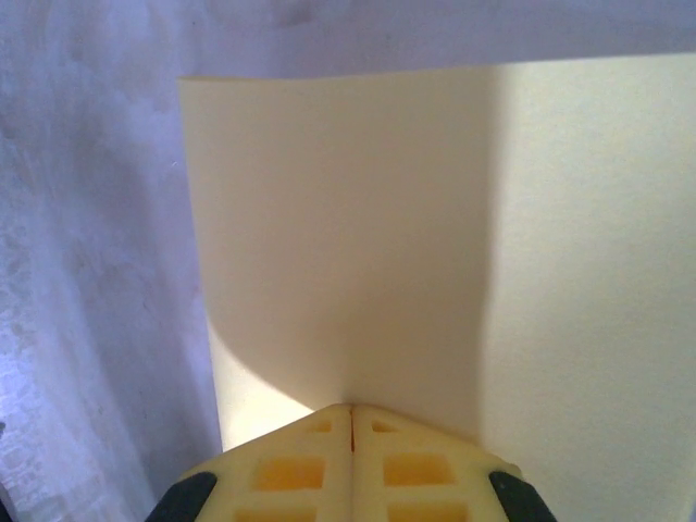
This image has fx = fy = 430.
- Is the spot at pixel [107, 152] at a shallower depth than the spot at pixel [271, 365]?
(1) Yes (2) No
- 2
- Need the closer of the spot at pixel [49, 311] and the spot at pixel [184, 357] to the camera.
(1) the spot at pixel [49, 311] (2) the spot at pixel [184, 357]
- 2
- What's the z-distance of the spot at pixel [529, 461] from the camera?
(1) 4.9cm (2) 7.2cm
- 2
